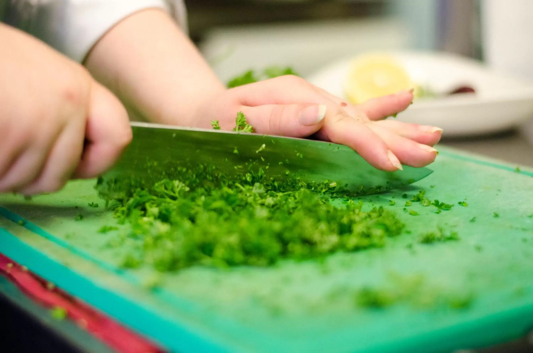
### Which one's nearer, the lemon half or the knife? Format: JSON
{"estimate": "knife"}

